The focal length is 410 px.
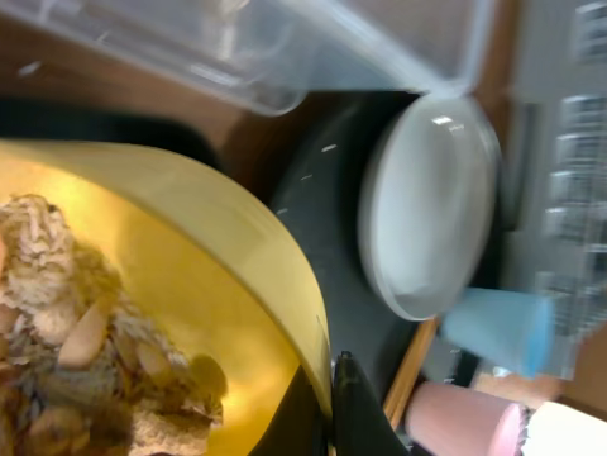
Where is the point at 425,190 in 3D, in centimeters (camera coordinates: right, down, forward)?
(10.4, -3.2, 34.4)

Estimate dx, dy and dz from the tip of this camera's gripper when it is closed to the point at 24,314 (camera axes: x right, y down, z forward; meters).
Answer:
(-0.082, -0.010, 0.023)

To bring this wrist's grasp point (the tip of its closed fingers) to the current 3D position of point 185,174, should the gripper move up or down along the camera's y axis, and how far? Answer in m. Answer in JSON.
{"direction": "up", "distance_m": 0.046}

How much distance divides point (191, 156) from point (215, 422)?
0.395 feet

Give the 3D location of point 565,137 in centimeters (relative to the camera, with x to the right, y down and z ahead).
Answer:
(28.9, -10.0, 43.0)

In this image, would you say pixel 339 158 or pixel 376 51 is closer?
pixel 376 51

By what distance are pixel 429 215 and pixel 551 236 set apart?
0.582 ft

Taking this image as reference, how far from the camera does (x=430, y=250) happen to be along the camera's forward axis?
1.200 ft

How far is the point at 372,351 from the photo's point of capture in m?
0.324

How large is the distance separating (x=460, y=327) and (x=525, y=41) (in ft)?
1.093

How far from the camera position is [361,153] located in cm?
28.0

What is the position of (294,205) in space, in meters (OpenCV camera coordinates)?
(-0.005, -0.013, 0.246)

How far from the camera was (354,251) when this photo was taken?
0.291m

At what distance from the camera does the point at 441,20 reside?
0.167 metres

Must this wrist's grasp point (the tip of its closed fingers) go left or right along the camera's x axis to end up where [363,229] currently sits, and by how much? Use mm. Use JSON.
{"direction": "right", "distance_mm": 36}

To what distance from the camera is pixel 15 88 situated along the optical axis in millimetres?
151

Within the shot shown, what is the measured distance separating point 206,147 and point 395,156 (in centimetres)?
15.6

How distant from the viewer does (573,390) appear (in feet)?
2.987

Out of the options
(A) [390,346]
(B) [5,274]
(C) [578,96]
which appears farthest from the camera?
(C) [578,96]

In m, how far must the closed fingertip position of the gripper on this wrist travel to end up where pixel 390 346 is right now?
0.264

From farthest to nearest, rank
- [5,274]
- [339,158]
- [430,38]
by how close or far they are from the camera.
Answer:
[339,158], [430,38], [5,274]

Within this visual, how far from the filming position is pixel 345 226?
28.1 cm

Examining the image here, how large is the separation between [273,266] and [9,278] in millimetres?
76

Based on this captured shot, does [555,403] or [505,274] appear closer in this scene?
[505,274]

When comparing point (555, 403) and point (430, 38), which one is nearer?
point (430, 38)

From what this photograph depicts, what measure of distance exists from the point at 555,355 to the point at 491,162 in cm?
22.2

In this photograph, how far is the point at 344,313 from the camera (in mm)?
293
